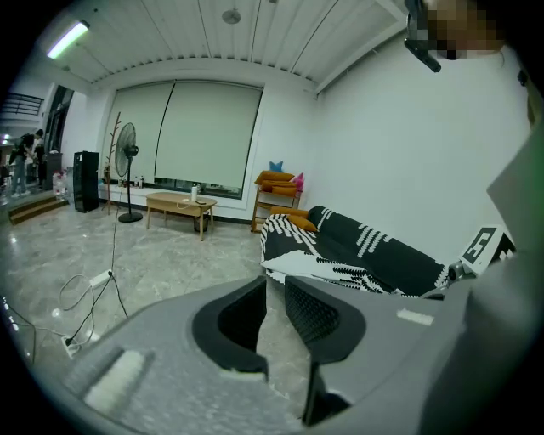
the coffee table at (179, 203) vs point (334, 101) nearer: the coffee table at (179, 203)
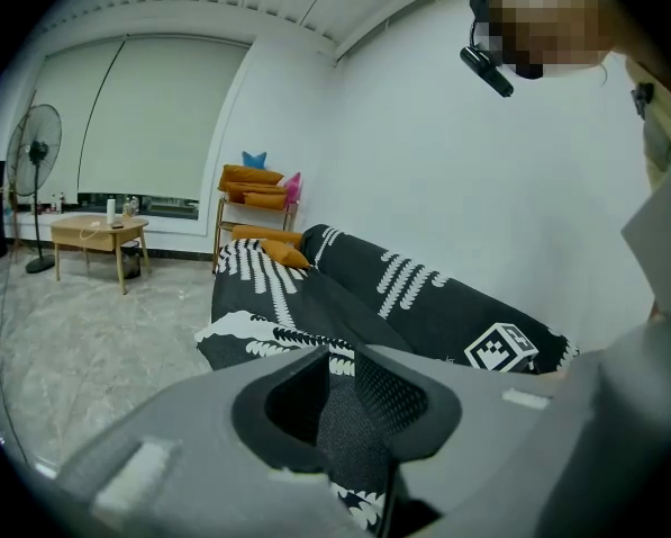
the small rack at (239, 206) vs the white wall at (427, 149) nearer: the white wall
